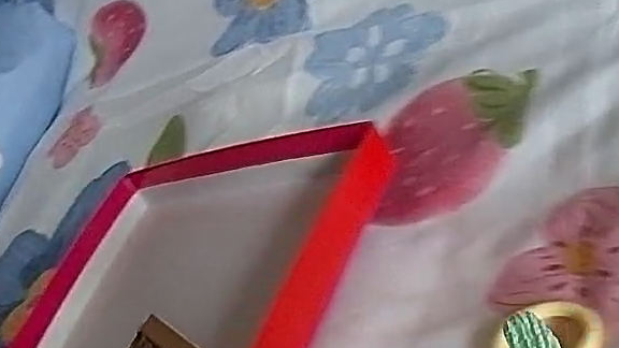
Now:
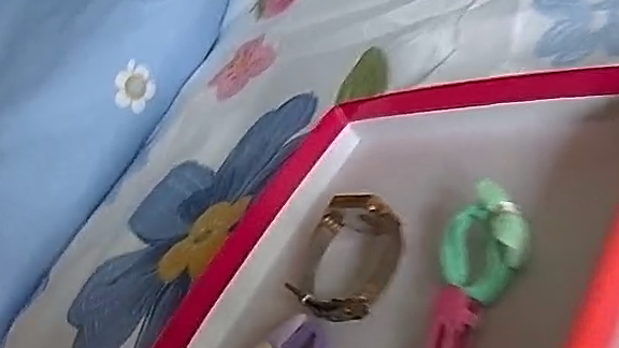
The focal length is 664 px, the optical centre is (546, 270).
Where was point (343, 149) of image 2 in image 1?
[133, 216]
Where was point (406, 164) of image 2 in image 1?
[181, 226]
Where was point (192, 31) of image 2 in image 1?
[34, 102]
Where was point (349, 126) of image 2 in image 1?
[137, 194]
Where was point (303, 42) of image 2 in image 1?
[123, 110]
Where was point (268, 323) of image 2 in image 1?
out of view
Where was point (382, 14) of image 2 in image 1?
[186, 81]
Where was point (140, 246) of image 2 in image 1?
out of view
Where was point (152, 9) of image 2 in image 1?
out of view
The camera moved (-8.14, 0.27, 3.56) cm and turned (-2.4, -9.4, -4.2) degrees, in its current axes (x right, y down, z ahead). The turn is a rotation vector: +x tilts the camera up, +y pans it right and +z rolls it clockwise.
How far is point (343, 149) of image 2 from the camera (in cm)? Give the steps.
Same point in image 1: (133, 216)
Lens distortion: too large to triangulate
Depth by eye ≈ 37.0 cm
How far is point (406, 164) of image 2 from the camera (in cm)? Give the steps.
Same point in image 1: (181, 226)
Lens distortion: too large to triangulate
Depth by eye ≈ 33.9 cm
